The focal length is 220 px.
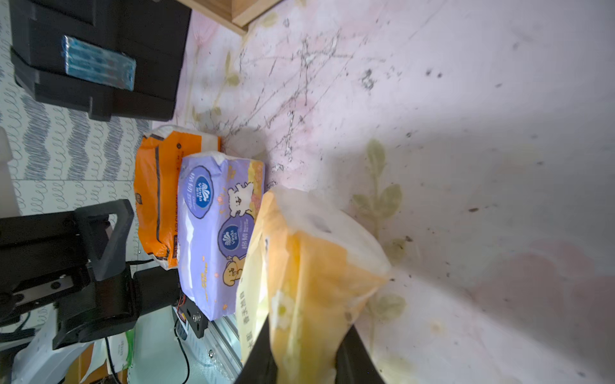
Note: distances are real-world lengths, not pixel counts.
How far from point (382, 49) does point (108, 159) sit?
2.058 ft

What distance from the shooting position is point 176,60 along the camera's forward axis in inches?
14.38

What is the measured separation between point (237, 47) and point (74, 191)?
0.510 meters

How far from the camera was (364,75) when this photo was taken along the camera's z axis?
0.509ft

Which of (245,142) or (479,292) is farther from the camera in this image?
(245,142)

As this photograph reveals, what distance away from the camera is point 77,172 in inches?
18.59

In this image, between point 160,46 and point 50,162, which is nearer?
point 160,46

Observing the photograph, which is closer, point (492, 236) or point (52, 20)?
point (492, 236)

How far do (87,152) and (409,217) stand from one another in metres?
0.653

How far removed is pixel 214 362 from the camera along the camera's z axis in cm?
30.5

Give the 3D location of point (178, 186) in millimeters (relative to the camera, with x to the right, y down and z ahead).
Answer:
(-136, -1, 232)

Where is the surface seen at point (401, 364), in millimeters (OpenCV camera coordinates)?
(64, 108, 141)

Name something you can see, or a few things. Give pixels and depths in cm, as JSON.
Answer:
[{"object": "orange pack", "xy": [160, 200], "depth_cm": 24.1}]

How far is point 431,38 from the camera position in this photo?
0.127 meters

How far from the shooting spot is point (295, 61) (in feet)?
0.656

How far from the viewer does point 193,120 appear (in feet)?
1.149

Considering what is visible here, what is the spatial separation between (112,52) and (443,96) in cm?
41.3

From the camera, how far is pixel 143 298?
321mm
